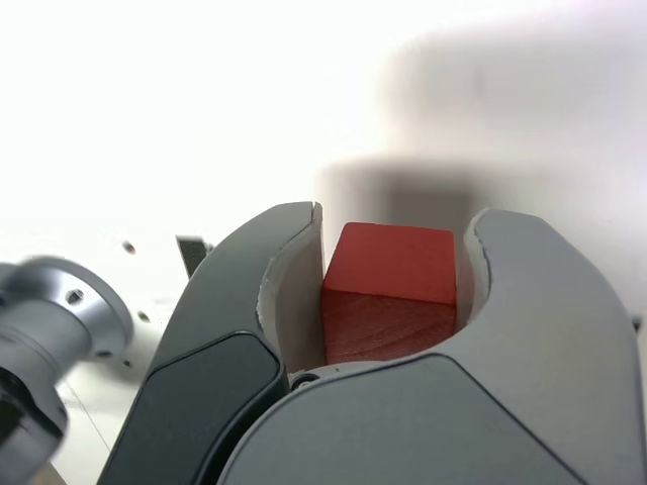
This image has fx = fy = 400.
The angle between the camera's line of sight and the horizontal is 56°.
